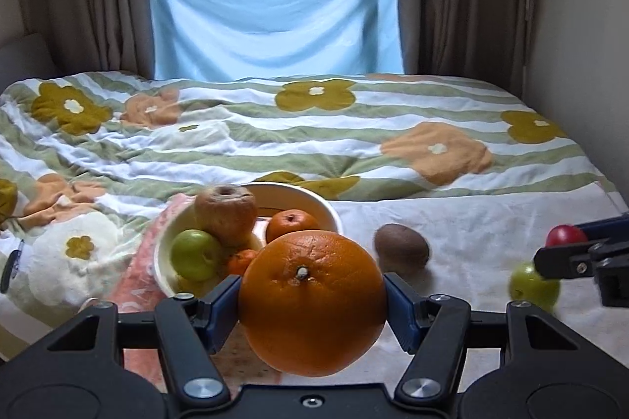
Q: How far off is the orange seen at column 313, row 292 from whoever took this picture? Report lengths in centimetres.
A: It's roughly 11.9 centimetres from the lens.
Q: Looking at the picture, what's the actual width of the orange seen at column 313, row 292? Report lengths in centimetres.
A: Around 5.3 centimetres across.
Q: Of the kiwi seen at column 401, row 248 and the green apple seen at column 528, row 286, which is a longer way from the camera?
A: The kiwi sits farther back.
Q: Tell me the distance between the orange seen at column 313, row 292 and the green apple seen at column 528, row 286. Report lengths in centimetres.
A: Close to 26.6 centimetres.
